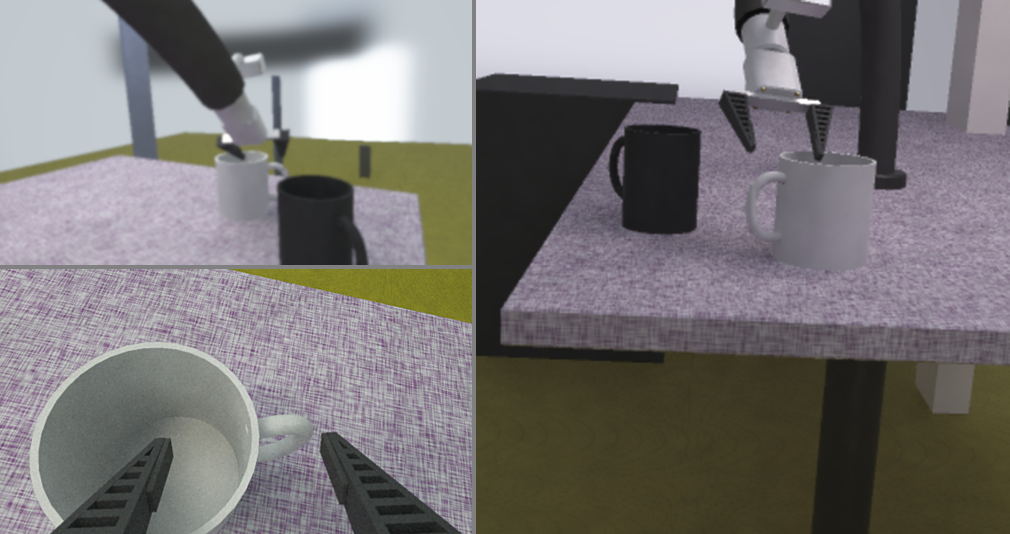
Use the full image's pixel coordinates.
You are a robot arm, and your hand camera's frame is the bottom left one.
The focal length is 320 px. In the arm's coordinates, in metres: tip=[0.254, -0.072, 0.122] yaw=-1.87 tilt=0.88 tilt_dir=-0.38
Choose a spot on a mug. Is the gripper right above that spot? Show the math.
Mug: pixel (143, 411)
Where the gripper would land if lowered straight down: (234, 482)
Error right in the image ≈ -0.060 m
Error up in the image ≈ 0.042 m
Image right, in the arm's axes = (cos(yaw), sin(yaw)) = (cos(-1.87), sin(-1.87)) = (-0.295, -0.956)
Image up, in the arm's axes = (-sin(yaw), cos(yaw)) = (0.956, -0.295)
Move = error right × image right + error up × image up = -0.060 × (-0.295, -0.956) + 0.042 × (0.956, -0.295) = (0.058, 0.045) m
New position = tip + move = (0.254, -0.072) + (0.058, 0.045) = (0.312, -0.027) m
Distance to move = √(0.058² + 0.045²) = 0.073 m
Lined up (within 0.02 m)? 0.073 ≥ 0.02, so no
